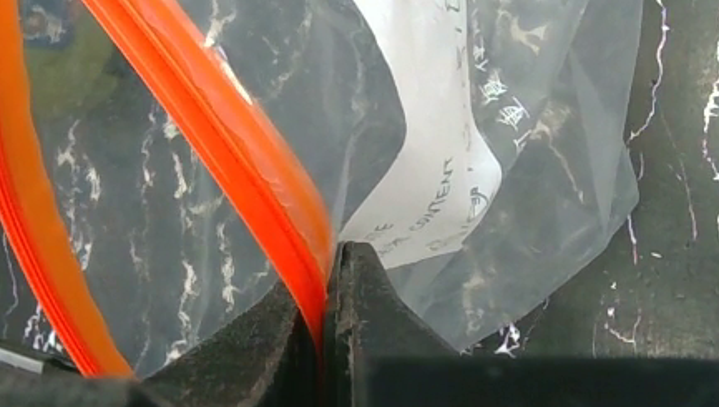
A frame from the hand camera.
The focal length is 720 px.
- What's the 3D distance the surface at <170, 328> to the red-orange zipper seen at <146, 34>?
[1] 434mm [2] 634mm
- 1
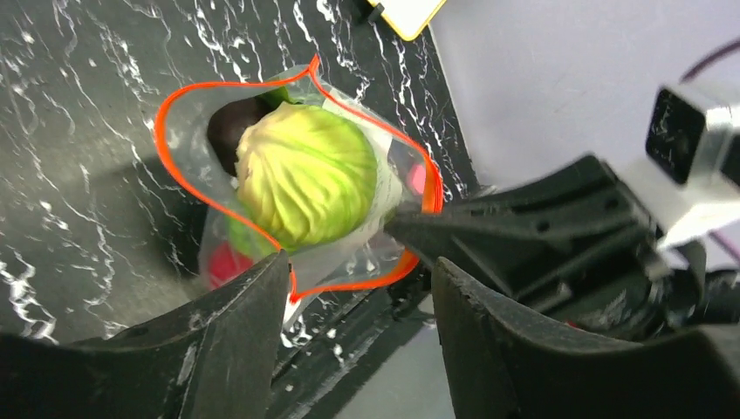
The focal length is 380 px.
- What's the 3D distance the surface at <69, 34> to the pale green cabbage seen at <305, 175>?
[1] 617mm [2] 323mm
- 2
